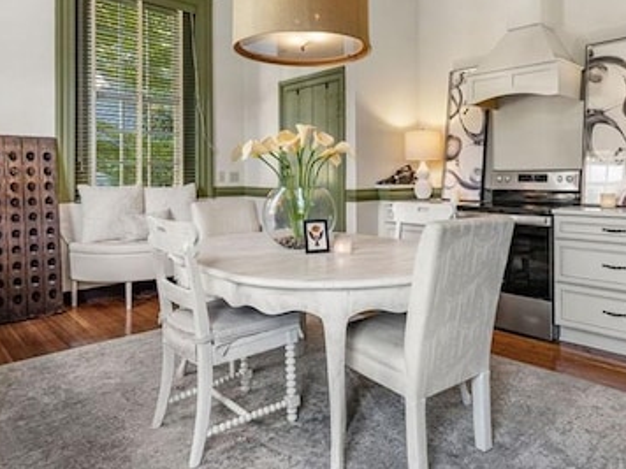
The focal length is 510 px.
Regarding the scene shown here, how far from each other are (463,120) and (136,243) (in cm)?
294

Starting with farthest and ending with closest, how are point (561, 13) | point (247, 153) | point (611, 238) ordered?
1. point (561, 13)
2. point (611, 238)
3. point (247, 153)

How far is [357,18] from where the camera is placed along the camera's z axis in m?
1.95

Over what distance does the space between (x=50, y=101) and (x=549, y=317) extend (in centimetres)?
422

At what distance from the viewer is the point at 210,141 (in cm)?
531

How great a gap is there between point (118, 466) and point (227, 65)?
13.9ft

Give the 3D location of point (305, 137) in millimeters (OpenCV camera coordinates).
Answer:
(-25, -429, 2220)

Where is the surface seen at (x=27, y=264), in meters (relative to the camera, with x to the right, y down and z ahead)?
(-2.17, 0.21, 4.28)

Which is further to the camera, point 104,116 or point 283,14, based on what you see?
point 104,116

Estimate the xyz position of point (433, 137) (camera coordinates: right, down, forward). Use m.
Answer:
(1.04, -0.83, 4.18)

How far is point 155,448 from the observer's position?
2.17m

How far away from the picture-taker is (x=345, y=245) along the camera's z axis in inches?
91.9

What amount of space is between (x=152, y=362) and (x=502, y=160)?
2900mm

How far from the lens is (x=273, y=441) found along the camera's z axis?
7.10 ft

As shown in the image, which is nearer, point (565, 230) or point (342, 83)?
point (565, 230)

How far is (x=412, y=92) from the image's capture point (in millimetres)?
4633

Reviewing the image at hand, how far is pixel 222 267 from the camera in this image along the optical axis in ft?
6.63

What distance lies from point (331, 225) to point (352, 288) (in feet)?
2.25

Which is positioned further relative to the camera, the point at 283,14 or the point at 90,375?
the point at 90,375

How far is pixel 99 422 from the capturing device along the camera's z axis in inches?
95.5

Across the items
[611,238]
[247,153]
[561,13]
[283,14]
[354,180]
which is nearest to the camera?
[283,14]

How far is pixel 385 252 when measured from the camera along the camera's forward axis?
2272 mm

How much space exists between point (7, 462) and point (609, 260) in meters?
3.06
